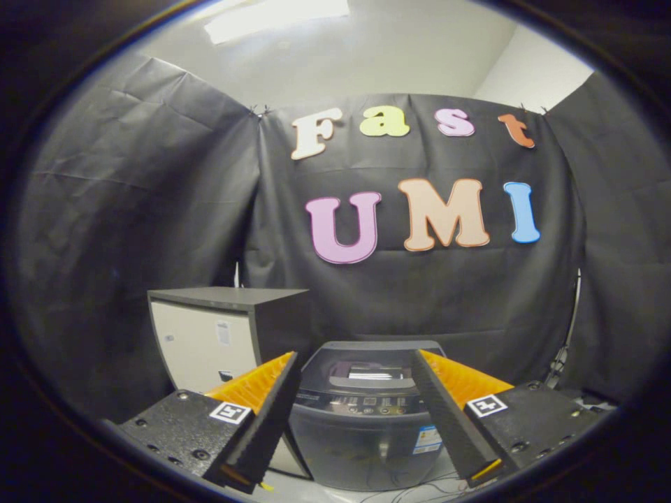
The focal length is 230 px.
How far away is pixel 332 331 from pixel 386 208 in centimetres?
60.8

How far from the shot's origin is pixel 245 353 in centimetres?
38.1

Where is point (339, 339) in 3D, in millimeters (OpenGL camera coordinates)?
(10, -421, -889)

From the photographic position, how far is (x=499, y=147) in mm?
730

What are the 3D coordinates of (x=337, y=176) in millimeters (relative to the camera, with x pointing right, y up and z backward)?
(5, 357, -902)

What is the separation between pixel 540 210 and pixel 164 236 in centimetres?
148.9

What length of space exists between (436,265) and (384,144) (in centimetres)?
61.2

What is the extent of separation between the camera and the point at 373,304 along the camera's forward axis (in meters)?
0.844

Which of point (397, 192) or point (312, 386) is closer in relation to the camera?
point (312, 386)

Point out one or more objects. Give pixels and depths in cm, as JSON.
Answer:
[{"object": "small grey top-loading washing machine", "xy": [363, 419], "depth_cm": 32.2}]

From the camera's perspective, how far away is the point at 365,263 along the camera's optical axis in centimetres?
85.7

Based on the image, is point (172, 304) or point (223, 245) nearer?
point (172, 304)

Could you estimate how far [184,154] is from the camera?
2.288 feet

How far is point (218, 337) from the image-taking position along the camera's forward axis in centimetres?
39.9

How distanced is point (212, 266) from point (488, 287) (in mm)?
1071

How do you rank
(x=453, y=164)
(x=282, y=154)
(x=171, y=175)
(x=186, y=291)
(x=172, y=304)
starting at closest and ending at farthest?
(x=172, y=304), (x=186, y=291), (x=171, y=175), (x=453, y=164), (x=282, y=154)

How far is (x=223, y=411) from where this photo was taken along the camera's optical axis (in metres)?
0.058

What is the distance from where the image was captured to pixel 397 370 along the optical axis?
0.511 m
